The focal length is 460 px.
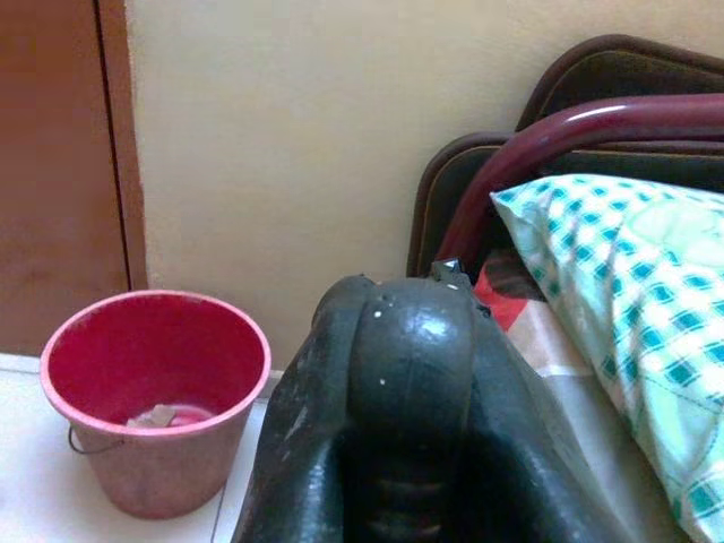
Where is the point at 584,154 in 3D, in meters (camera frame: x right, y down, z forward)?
(0.251, -0.126, 0.523)

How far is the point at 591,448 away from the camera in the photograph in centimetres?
35.0

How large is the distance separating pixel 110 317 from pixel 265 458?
29.30 inches

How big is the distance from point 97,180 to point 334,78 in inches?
15.10

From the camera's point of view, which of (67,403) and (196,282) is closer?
(67,403)

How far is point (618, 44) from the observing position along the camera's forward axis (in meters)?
0.552

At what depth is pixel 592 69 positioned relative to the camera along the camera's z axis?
0.562 meters

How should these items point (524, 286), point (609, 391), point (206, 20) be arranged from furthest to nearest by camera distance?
1. point (206, 20)
2. point (524, 286)
3. point (609, 391)

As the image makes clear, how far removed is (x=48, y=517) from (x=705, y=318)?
2.855ft

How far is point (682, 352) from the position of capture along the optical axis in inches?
12.20

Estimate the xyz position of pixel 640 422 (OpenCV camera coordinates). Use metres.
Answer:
(0.188, 0.107, 0.312)

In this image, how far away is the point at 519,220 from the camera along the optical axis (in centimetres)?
49.8

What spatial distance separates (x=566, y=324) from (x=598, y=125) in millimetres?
234

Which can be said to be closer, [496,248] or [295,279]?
[496,248]

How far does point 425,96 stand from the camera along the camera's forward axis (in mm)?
598

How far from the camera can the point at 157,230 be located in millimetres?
722

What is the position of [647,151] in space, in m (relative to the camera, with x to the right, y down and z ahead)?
(0.328, -0.132, 0.530)

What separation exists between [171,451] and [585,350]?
0.516 meters

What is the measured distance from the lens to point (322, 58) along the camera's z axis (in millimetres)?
570

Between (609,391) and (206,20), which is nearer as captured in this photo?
(609,391)

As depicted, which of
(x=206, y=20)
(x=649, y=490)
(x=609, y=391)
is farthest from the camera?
(x=206, y=20)

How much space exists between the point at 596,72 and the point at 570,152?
0.417ft

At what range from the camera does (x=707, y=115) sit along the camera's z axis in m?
0.510
